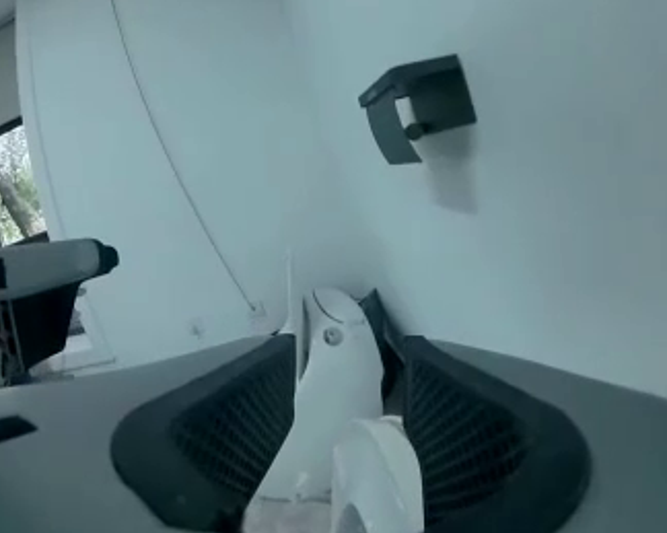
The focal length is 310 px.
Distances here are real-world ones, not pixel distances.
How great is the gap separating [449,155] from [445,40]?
0.597 ft

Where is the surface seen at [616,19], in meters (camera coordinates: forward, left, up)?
(0.134, -0.219, 0.171)

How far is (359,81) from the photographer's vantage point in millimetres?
707

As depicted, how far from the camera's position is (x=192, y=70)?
48.97 inches

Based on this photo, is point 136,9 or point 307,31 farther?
point 136,9

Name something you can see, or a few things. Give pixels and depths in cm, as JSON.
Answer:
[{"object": "white toilet seat", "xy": [328, 429], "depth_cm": 85.9}]

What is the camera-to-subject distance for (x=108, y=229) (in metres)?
1.386

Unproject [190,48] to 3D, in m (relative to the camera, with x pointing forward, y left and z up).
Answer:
(1.209, 0.732, 1.034)

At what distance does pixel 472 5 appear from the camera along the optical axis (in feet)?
0.851

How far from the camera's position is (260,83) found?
1.313 meters

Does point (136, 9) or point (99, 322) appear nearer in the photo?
point (136, 9)

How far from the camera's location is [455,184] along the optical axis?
477 millimetres

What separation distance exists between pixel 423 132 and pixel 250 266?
124.5 centimetres

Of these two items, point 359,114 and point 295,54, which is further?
point 295,54

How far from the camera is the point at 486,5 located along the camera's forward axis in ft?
0.794

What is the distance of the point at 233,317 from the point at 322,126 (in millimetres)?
1055

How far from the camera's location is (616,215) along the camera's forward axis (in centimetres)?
22.2

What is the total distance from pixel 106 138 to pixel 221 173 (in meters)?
0.634
